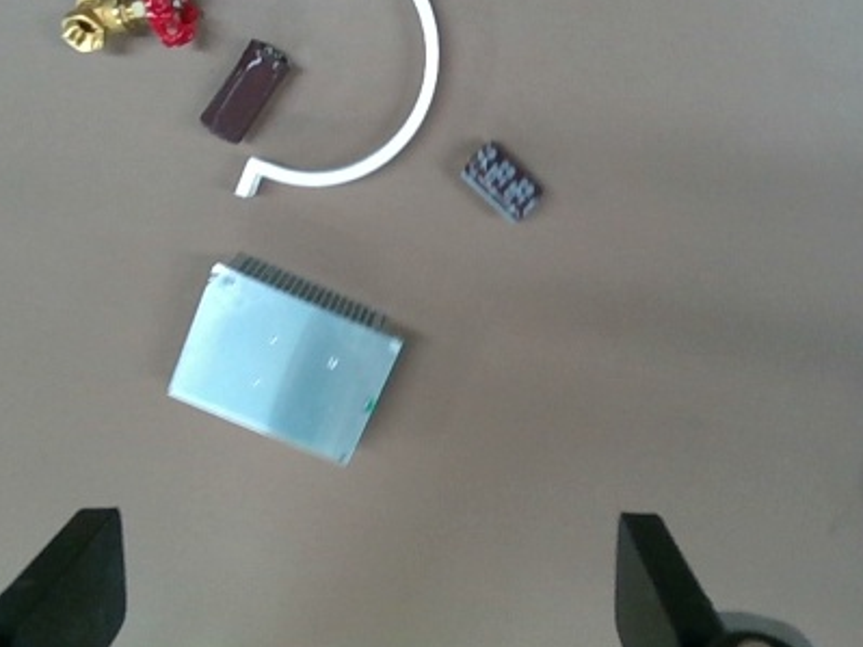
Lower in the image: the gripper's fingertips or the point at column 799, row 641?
the point at column 799, row 641
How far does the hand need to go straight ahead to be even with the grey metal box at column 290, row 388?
15.1in
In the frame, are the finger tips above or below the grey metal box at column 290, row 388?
below
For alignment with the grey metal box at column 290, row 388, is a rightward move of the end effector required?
no
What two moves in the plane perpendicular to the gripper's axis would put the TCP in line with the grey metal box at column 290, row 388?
3.0in to the left, 2.7in down
